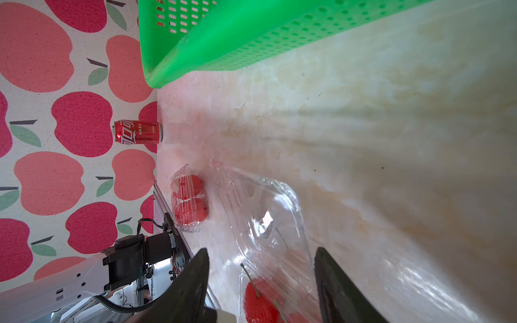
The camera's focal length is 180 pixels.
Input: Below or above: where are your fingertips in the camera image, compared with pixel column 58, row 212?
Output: Below
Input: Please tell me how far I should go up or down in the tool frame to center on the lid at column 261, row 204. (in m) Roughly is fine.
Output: Down 0.04m
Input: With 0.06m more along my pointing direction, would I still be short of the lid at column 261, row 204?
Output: Yes
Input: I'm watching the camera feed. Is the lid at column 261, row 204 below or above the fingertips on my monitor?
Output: Above
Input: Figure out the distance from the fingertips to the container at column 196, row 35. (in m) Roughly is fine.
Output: 0.12m
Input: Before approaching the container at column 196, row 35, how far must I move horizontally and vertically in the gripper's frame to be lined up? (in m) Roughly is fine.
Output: Left 0.04m; up 0.10m
